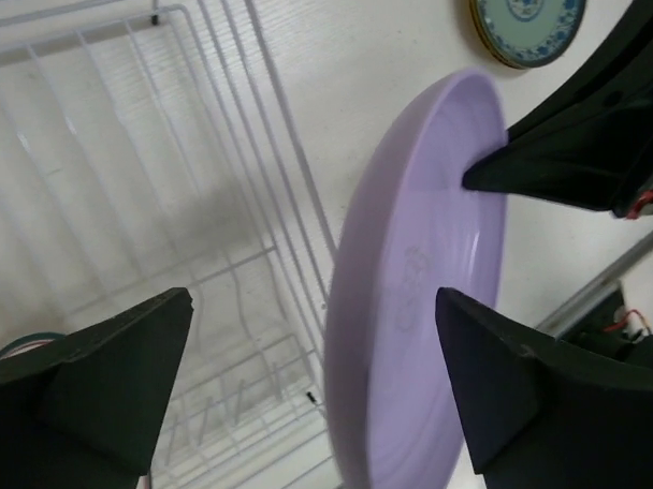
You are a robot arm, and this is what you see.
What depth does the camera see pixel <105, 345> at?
94 millimeters
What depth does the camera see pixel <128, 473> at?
102 millimeters
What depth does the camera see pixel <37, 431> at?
71 millimeters
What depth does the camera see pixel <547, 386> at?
73 millimeters
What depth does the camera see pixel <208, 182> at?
347 millimeters
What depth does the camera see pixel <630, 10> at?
202 millimeters
